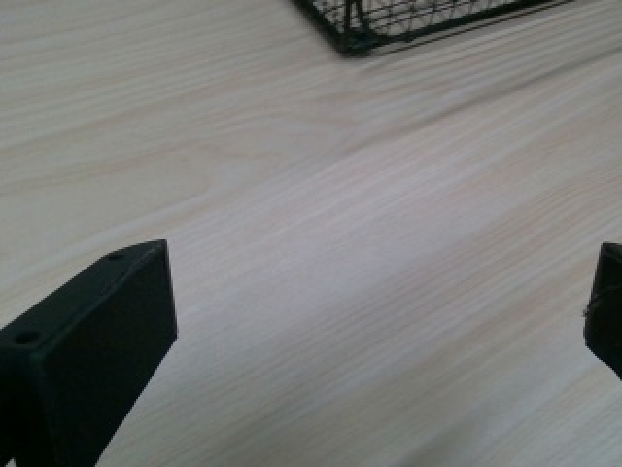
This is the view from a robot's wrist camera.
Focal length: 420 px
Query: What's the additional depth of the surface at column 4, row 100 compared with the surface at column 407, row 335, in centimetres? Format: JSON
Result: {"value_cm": 6.5}
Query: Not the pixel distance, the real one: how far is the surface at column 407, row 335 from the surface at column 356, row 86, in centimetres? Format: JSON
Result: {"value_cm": 12.5}
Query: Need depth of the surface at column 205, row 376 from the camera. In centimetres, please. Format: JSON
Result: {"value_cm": 12.8}
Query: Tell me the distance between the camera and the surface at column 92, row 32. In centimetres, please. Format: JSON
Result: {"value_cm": 22.9}
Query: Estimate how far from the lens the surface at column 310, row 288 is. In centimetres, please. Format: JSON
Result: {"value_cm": 14.3}
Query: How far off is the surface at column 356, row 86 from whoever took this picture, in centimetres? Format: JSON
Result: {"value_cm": 20.3}
